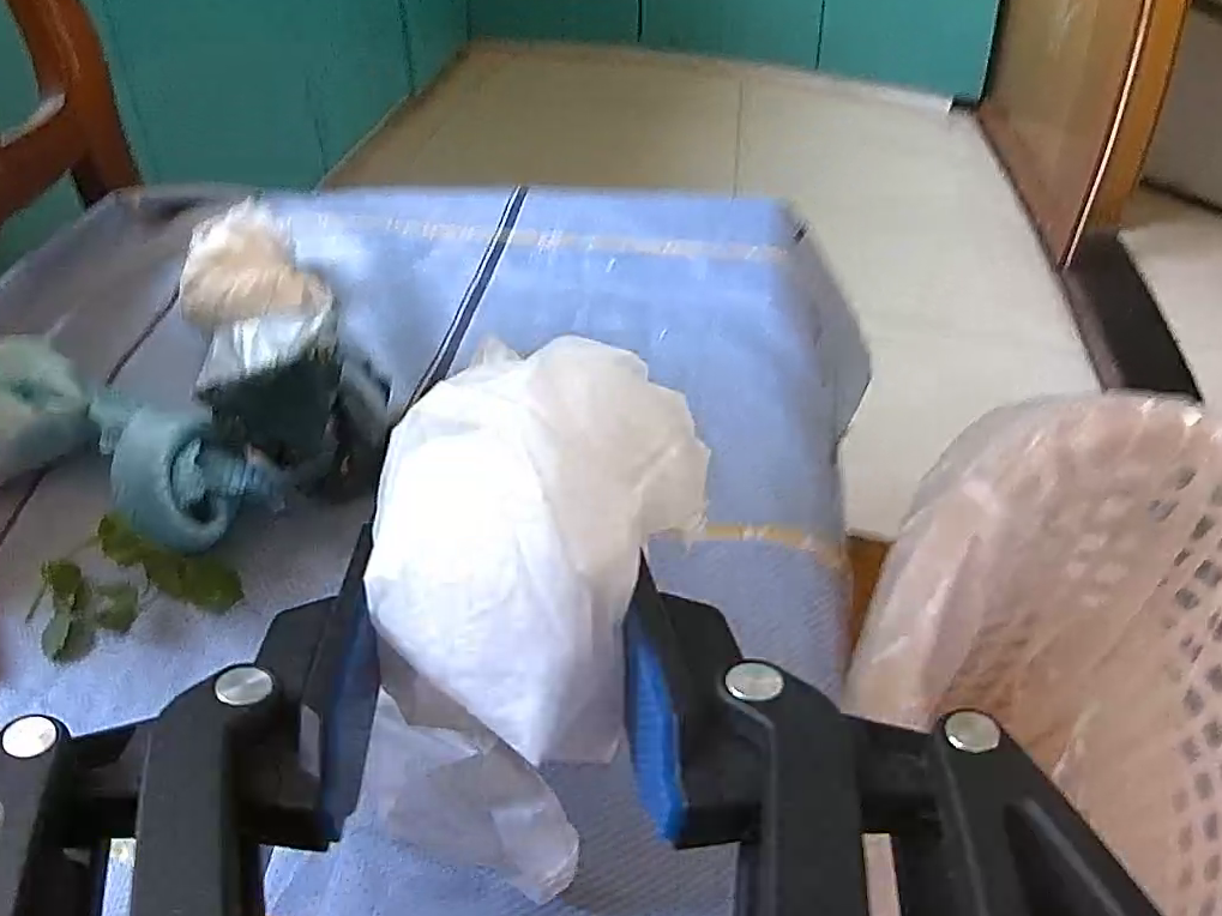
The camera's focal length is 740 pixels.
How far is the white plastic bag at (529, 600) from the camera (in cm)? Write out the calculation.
True span ~ 3.5 cm
Edges: (374, 543), (619, 634)
Span in the image = sqrt((619 - 374)**2 + (634 - 543)**2) = 261 px
Distance from the camera = focal length * true span / span in the image = 740 * 3.5 / 261 = 9.9 cm
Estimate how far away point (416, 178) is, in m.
1.289
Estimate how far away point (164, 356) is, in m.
0.325
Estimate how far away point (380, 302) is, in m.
0.336
